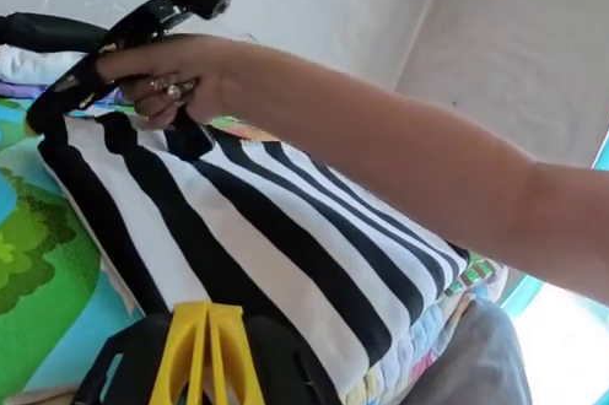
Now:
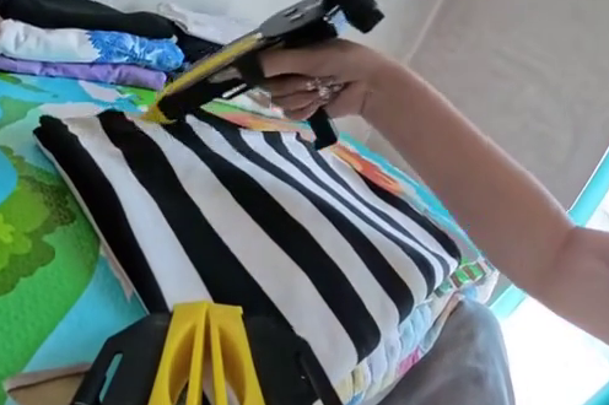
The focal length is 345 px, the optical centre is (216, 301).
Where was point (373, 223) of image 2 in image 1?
[379, 227]
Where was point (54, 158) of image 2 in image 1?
[54, 173]
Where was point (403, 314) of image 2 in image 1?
[413, 316]
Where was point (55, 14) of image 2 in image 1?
[50, 37]
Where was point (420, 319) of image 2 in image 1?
[431, 321]
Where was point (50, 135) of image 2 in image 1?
[49, 150]
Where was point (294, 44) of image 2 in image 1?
moved
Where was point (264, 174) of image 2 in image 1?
[267, 184]
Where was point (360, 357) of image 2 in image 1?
[371, 362]
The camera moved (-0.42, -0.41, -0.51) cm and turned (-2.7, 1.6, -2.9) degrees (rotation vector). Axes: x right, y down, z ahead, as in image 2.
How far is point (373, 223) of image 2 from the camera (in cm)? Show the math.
Match in image 1: (379, 227)
Lens distortion: too large to triangulate
Depth by eye ≈ 37.9 cm
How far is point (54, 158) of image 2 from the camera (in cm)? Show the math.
Match in image 1: (54, 173)
Lens distortion: too large to triangulate
Depth by eye ≈ 29.2 cm
